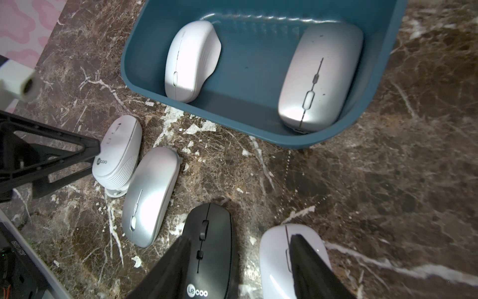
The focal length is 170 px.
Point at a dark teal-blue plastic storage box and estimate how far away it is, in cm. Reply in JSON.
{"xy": [259, 28], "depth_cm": 21.4}
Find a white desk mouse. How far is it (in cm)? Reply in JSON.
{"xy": [153, 181], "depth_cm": 19.3}
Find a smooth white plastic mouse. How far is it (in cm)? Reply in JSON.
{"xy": [115, 163], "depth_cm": 21.5}
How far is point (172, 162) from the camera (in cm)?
19.7
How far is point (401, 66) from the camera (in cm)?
15.6
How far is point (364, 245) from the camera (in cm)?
13.9
